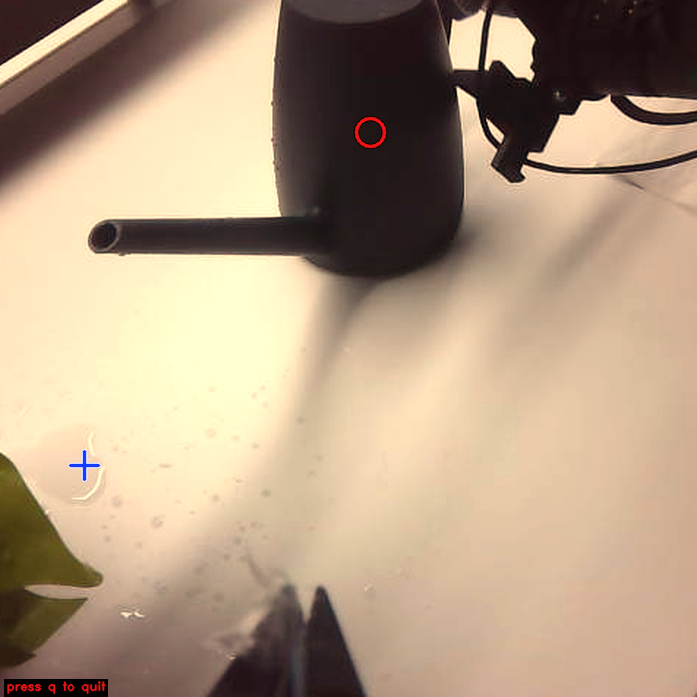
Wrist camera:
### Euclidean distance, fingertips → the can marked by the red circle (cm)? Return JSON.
{"result_cm": 33.0}

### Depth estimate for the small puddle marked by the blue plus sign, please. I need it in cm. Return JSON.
{"result_cm": 41.6}

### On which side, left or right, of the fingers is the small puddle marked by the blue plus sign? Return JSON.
{"result": "left"}

